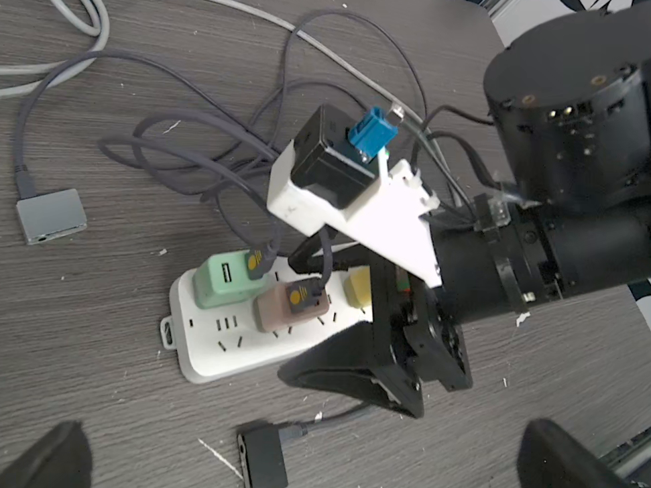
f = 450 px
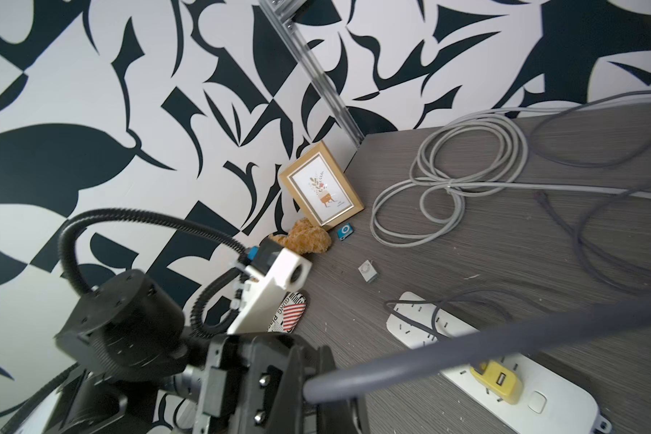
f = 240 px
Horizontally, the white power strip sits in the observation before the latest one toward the left.
